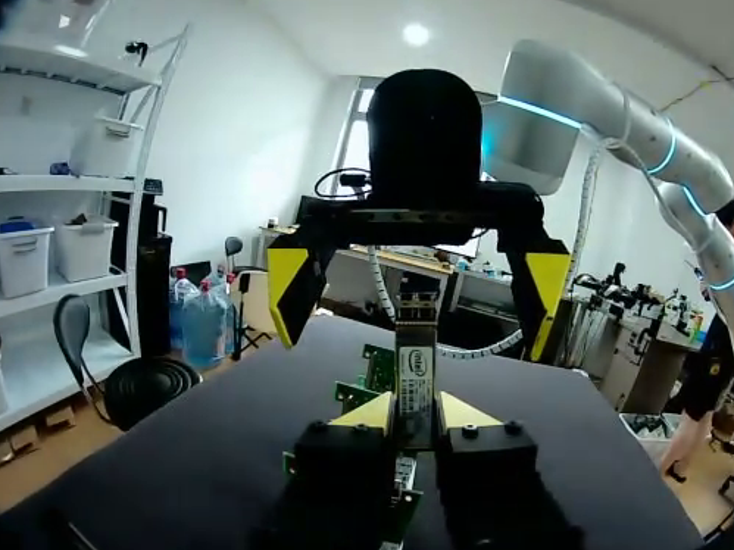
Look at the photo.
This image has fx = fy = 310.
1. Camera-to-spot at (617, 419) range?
about 0.39 m
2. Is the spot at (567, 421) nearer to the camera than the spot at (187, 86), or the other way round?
the spot at (567, 421)
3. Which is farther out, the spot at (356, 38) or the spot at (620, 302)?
the spot at (356, 38)
